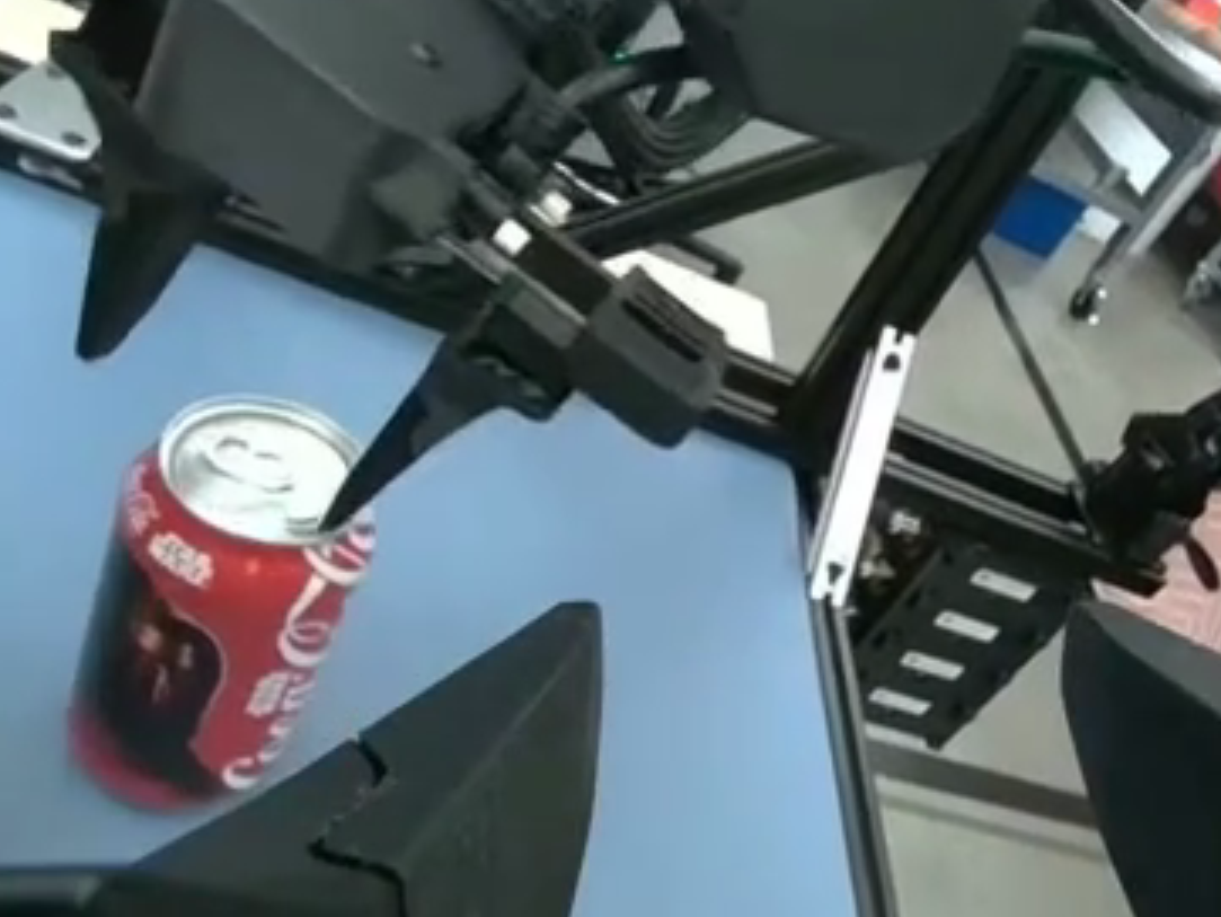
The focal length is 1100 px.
width of the red cola can at <224, 573> in scene (cm): 6.1
